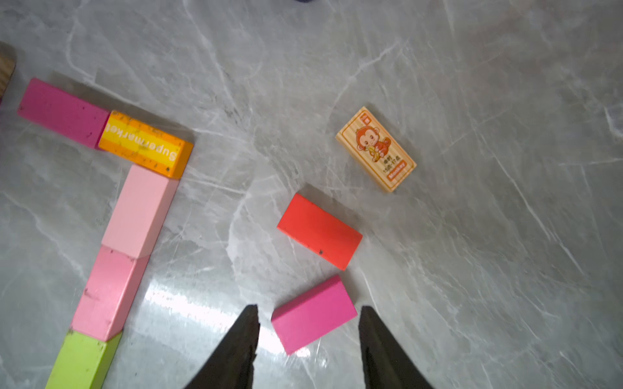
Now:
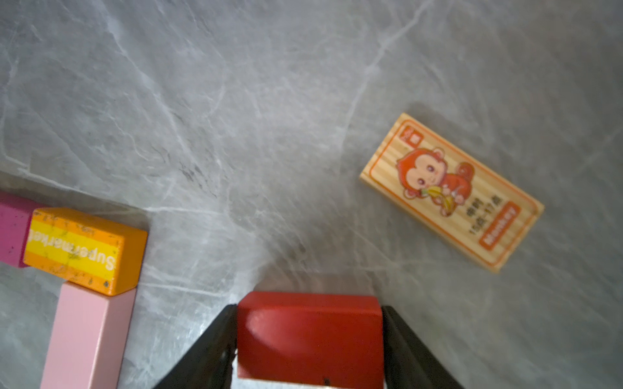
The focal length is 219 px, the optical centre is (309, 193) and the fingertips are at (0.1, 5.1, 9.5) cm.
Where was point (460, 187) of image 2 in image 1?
[383, 148]
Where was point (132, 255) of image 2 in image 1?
[184, 156]
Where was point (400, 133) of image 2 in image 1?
[360, 116]
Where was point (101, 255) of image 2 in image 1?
[166, 150]
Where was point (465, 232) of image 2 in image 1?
[381, 171]
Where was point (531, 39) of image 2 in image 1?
[430, 86]
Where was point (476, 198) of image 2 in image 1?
[389, 155]
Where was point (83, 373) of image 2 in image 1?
[141, 227]
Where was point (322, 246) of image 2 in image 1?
[308, 172]
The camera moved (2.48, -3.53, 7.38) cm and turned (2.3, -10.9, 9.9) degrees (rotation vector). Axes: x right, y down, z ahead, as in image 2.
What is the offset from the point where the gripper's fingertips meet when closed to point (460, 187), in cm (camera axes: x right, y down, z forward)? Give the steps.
Same point in image 1: (383, 148)
Lens distortion: small, but non-square pixels can throw off triangulation
Depth ≈ 8.3 cm
Right of the camera = (x - centre x) × depth / focal length = (460 - 309) × 8.3 / 219 = 5.7 cm
Down from the camera = (y - centre y) × depth / focal length = (187 - 193) × 8.3 / 219 = -0.2 cm
From the fingertips = (right, down, depth) - fingertips = (5.7, -0.2, 8.3) - (0.1, 5.1, 9.5) = (5.6, -5.3, -1.2) cm
Is that point where the fingertips would close? no
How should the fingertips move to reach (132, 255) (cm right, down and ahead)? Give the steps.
Same point in image 1: (184, 156)
Lens distortion: small
Without the rotation = (184, 156) rotated by (-2.3, 10.9, -9.9) degrees = (231, 184)
Shift in x = 231 - 132 = 99 px
Pixels from centre = 231 - 309 = -78 px
Depth = (focal length × move right - pixels from centre × move ahead) / shift = (219 × 2.48 - (-78) × 7.38) / 99 = (543.12 - (-575.64)) / 99 = 1118.76 / 99 = 11.3 cm
Right of the camera ≈ -9.1 cm
Down from the camera ≈ 3.0 cm
From the fingertips = (right, down, depth) - fingertips = (-9.1, 3.0, 11.3) - (0.1, 5.1, 9.5) = (-9.2, -2.1, 1.8) cm
Is that point where the fingertips would close? no
